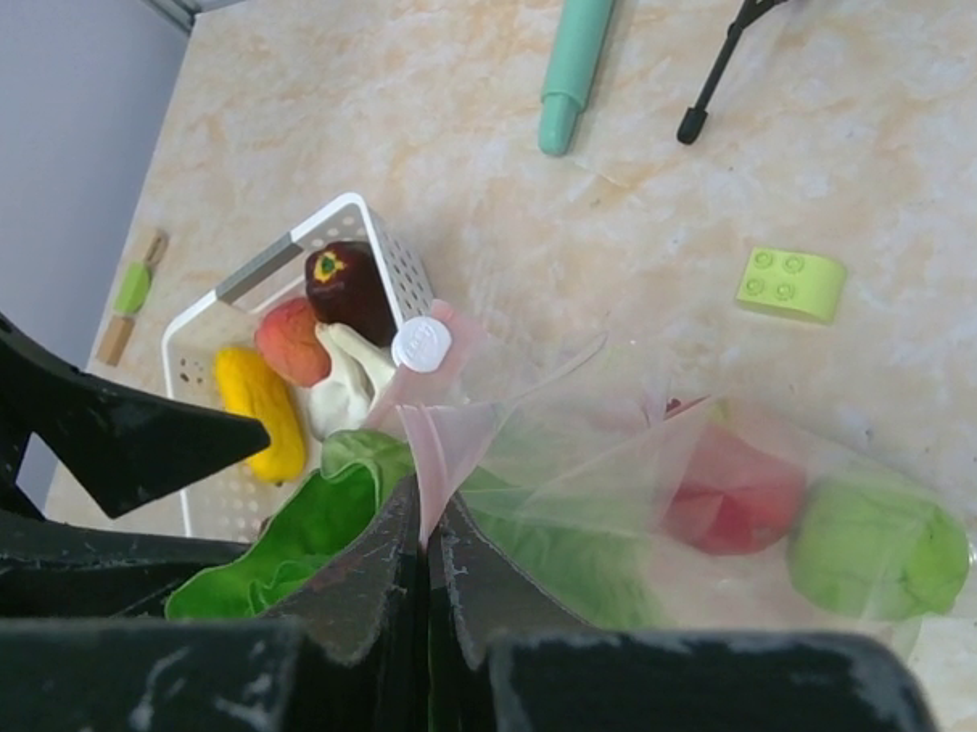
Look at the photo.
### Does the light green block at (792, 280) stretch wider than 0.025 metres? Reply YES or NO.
YES

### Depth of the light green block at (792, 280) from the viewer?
about 0.376 metres

